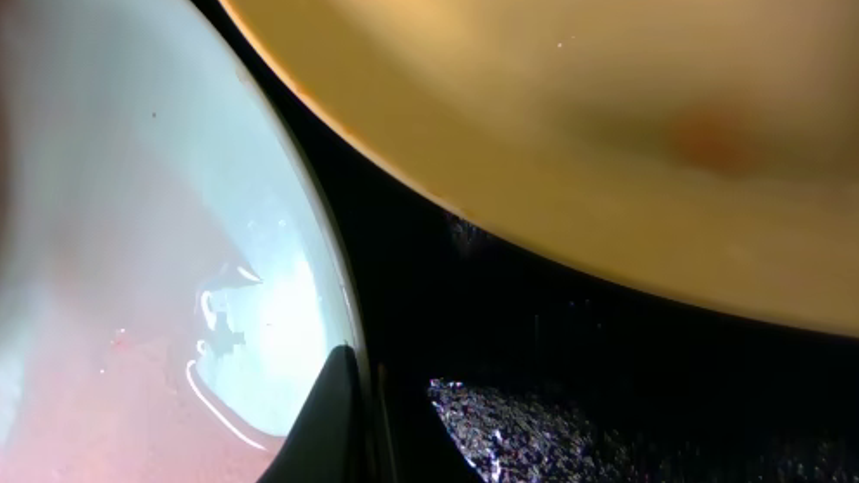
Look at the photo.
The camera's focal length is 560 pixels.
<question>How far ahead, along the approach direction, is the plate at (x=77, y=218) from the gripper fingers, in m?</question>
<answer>I'd say 0.032 metres.</answer>
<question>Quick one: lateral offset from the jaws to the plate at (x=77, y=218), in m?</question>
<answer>It comes to 0.058 metres left.</answer>
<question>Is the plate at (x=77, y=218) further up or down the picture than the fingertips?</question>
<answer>In the picture, the plate at (x=77, y=218) appears further up.</answer>
